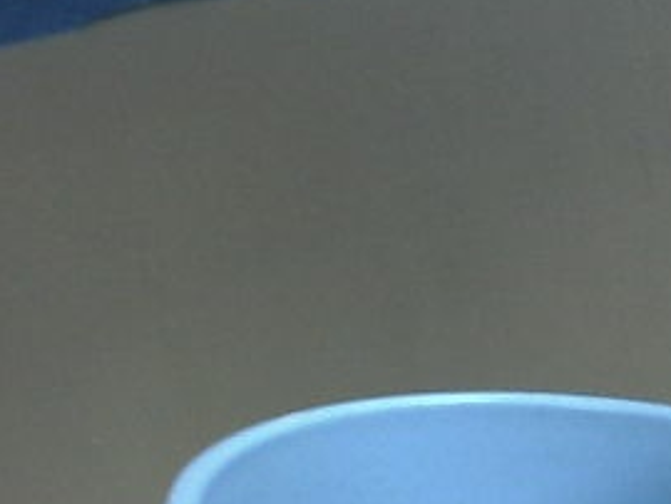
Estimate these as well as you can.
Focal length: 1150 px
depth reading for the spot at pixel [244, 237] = 0.206 m.
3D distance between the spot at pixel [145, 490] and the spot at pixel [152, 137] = 0.061 m.
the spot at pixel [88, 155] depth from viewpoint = 0.202 m.
